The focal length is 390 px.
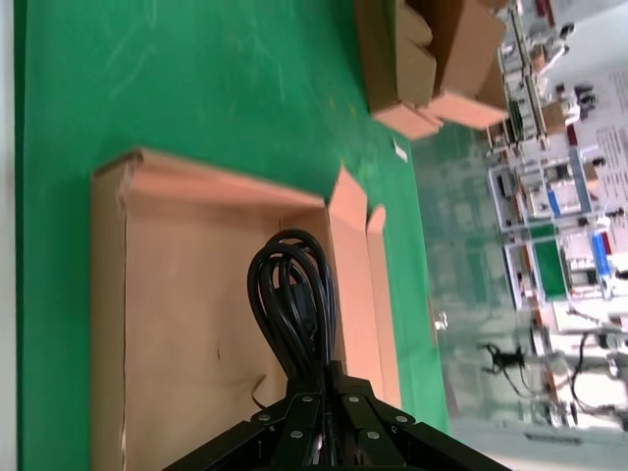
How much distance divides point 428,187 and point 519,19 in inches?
143.11

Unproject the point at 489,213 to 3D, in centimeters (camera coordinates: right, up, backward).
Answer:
(209.8, 28.6, -463.7)

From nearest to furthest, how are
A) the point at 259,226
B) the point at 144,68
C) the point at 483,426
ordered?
the point at 144,68
the point at 259,226
the point at 483,426

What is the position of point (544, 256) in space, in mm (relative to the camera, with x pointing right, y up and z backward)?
(2725, -234, -4553)

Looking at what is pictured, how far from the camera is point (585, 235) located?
4472 mm

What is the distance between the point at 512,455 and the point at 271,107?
1497mm

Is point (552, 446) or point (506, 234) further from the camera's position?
point (506, 234)

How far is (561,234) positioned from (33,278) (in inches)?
210.74

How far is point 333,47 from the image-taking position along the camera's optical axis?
50.2cm

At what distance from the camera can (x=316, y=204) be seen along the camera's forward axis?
0.318 m

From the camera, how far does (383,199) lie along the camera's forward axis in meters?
0.555

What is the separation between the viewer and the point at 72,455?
0.187 metres

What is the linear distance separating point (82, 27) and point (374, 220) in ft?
1.191

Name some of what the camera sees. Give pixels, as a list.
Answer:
- coiled black cable [292, 295]

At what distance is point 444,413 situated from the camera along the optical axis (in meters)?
0.620

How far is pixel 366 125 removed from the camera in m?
0.545

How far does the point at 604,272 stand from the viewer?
4.361 meters

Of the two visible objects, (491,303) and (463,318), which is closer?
(463,318)
